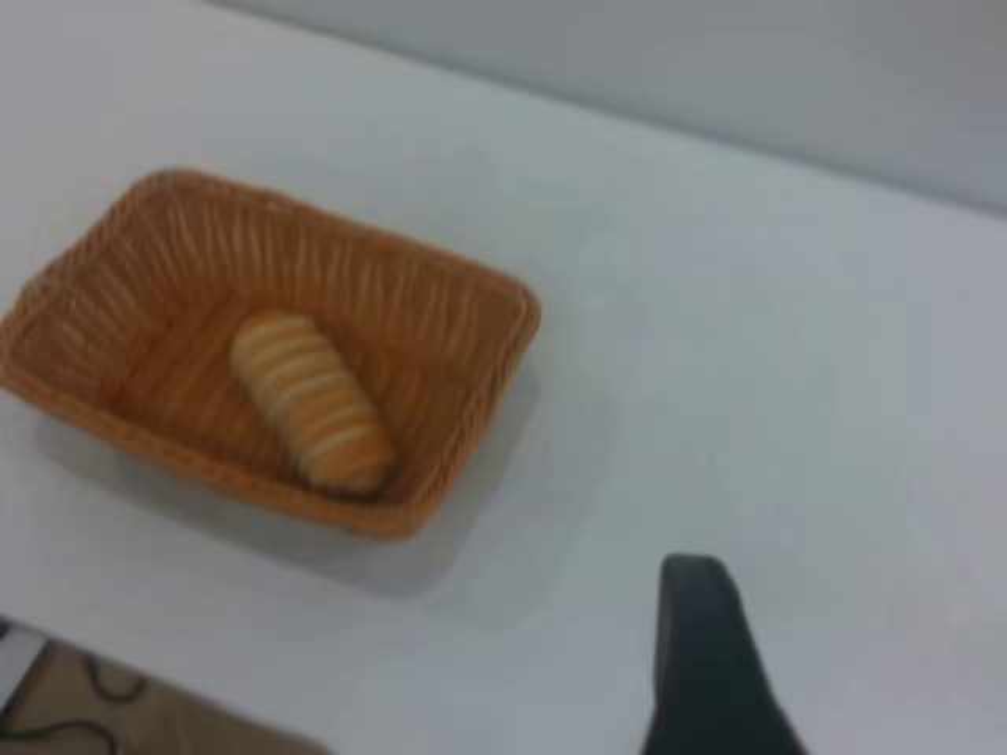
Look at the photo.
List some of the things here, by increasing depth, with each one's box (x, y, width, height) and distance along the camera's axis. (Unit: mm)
bread loaf: [231, 308, 164, 186]; 603 mm
brown wicker basket: [0, 171, 540, 367]; 653 mm

